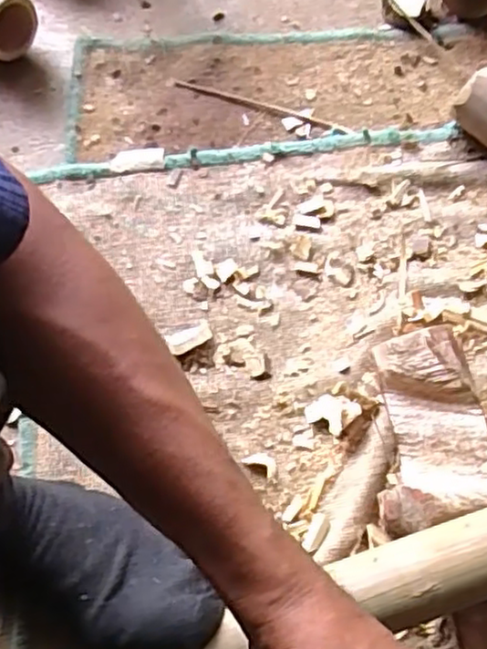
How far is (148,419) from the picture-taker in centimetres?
30.1

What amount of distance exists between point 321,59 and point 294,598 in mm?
521

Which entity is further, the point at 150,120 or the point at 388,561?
the point at 150,120

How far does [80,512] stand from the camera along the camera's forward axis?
48.4 centimetres

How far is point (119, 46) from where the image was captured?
0.67 metres

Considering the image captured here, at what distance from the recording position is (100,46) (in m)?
0.67

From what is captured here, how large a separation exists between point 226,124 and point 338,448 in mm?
318

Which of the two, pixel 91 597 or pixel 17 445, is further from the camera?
pixel 17 445

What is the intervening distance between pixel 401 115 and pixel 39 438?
42.8cm

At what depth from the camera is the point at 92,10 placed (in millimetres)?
691

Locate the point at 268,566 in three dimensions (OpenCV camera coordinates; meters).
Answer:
(0.012, 0.106, 0.296)

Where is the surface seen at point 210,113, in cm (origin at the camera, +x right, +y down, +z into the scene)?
(-2.9, -19.8, 64.2)

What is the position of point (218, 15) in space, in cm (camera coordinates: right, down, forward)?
(-2.3, -30.6, 67.7)

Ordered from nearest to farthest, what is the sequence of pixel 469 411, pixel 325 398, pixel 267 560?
pixel 267 560, pixel 469 411, pixel 325 398

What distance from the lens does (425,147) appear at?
0.61 meters

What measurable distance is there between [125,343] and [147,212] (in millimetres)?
329

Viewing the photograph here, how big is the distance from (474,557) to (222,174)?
38.6cm

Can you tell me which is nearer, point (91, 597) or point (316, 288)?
point (91, 597)

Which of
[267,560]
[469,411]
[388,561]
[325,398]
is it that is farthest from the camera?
[325,398]

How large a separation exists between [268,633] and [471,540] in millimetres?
188

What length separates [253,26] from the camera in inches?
26.40

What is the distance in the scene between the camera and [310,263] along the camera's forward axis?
1.923ft

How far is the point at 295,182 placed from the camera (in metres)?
0.61
